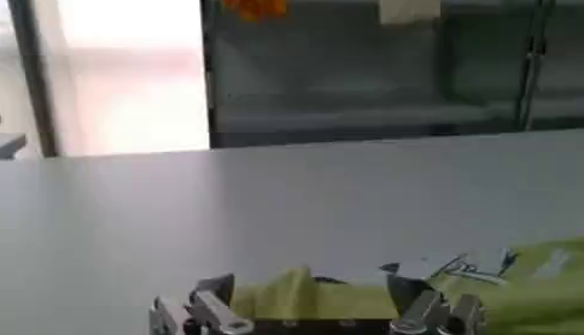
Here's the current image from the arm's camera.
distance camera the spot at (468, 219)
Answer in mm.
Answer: Its depth is about 398 mm.
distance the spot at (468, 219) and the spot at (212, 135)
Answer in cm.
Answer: That's roughly 79.4 cm.
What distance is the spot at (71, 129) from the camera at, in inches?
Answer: Close to 65.9 in.
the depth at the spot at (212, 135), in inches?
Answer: Approximately 42.3 in.
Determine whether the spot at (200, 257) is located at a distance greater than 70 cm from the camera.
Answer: No
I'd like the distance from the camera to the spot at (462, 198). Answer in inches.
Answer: Looks like 17.7 in.
